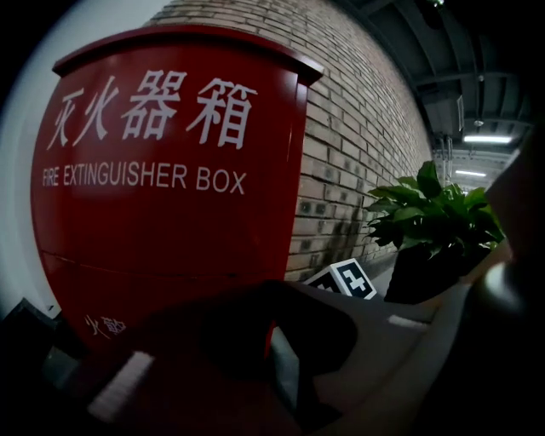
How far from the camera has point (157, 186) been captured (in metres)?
0.074

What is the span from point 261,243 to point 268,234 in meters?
0.010

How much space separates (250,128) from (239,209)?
0.068 m

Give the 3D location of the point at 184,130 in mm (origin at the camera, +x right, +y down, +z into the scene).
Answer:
(-64, -65, 73)

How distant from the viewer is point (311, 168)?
353mm

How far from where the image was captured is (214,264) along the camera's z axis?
103 mm

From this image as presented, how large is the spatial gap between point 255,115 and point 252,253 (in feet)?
0.401

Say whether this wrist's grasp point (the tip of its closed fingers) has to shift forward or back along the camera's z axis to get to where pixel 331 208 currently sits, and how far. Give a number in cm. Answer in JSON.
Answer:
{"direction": "forward", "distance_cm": 30.5}

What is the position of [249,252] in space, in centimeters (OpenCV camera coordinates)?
(-2.1, 3.2, 11.4)

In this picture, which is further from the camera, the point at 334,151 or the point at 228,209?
the point at 334,151

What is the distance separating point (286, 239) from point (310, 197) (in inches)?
10.96

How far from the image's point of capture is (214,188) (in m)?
0.092

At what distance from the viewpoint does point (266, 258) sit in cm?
12.3

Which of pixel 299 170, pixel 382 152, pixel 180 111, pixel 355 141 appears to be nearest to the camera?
pixel 180 111

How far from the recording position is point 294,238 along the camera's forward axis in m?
0.378

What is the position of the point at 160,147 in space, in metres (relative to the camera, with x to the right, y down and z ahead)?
(-0.081, -0.051, 0.069)

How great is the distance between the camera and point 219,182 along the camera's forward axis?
0.092 metres

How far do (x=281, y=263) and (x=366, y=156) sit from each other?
60.6 cm

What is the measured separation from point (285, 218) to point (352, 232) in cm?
50.6

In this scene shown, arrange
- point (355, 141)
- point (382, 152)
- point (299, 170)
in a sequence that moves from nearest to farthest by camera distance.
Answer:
1. point (299, 170)
2. point (355, 141)
3. point (382, 152)

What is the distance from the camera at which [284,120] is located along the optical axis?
102mm

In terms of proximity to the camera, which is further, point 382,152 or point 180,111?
point 382,152

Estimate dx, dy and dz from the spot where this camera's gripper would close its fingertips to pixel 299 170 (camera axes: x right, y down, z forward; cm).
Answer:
(1.9, -9.9, 0.9)

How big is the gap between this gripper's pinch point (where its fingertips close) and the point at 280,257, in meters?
0.023

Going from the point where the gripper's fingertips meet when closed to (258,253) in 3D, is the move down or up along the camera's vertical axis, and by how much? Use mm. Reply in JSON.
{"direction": "up", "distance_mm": 20}

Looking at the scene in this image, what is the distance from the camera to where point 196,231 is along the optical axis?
3.63 inches
